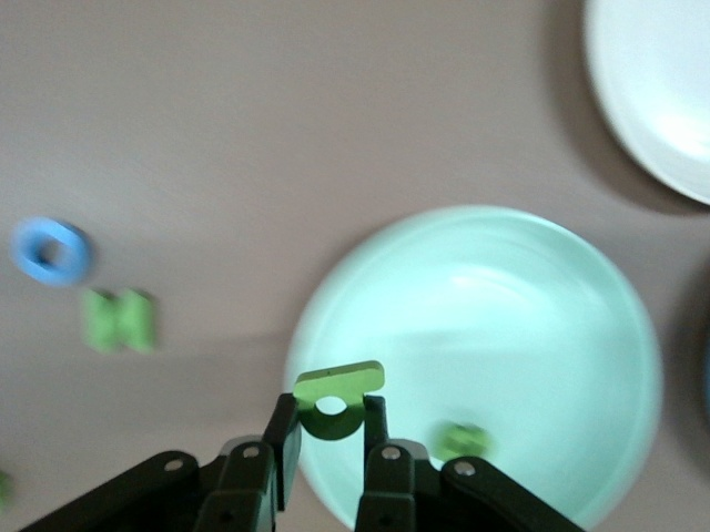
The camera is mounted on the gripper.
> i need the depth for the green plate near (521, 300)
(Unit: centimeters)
24.4
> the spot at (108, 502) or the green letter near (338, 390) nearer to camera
spot at (108, 502)
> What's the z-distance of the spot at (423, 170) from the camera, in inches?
9.5
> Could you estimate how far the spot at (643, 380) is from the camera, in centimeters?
23.7
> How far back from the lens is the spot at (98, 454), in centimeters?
24.2
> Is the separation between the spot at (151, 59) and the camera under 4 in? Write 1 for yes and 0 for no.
0
